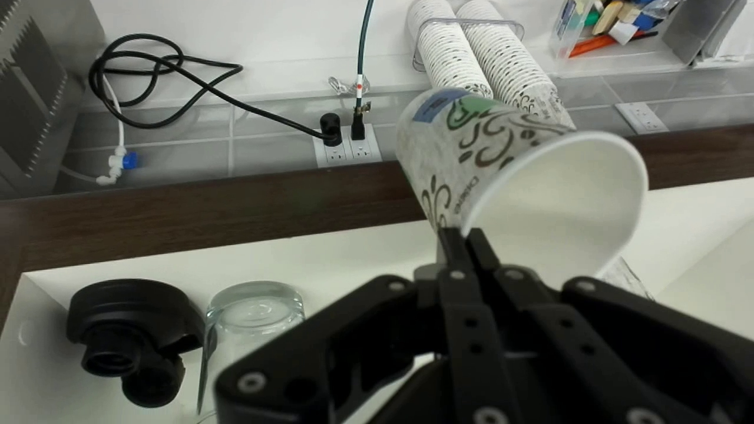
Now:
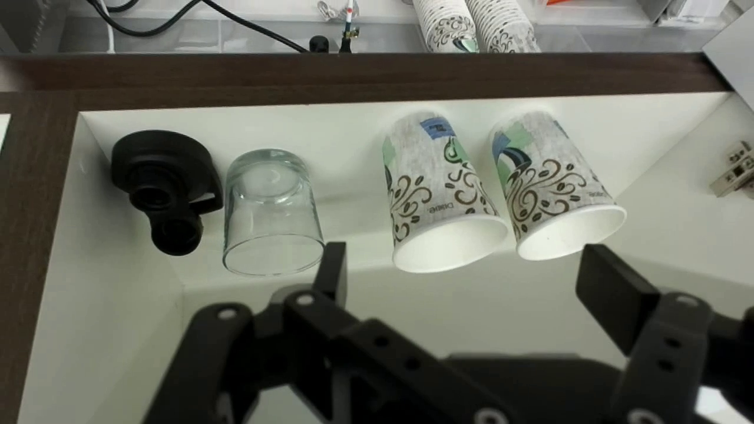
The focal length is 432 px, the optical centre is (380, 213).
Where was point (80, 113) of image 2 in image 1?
[24, 274]
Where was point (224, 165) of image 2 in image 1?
[203, 302]
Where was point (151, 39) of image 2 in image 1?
[163, 129]
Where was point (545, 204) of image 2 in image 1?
hidden
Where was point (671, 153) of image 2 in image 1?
[738, 237]
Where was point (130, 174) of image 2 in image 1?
[86, 333]
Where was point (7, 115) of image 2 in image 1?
out of view
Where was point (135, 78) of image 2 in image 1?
[94, 221]
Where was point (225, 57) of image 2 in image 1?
[199, 185]
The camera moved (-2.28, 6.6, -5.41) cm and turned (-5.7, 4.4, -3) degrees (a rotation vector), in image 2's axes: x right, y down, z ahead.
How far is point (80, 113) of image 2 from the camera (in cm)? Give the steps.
In image 1: (24, 274)
Lens distortion: small
Without the rotation = (24, 274) rotated by (5.7, -4.4, 3) degrees = (-34, 213)
Shift in x = -34 − 80 = -114 px
Pixels from centre = -34 − 380 = -414 px
Depth = (focal length × move right − pixels from centre × move ahead) ÷ shift = (432 × (-2.28) − (-414) × (-5.41)) ÷ (-114) = (-984.96 − 2239.74) ÷ (-114) = -3224.7 ÷ (-114) = 28.3 cm
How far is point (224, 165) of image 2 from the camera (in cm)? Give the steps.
In image 1: (203, 302)
Lens distortion: small
Without the rotation = (203, 302) rotated by (5.7, -4.4, 3) degrees = (162, 250)
Shift in y = 250 − 165 = 85 px
Pixels from centre = 250 − 213 = 37 px
Depth = (focal length × move down − pixels from centre × move ahead) ÷ shift = (432 × 6.6 − 37 × (-5.41)) ÷ 85 = (2851.2 − (-200.17)) ÷ 85 = 3051.37 ÷ 85 = 35.9 cm
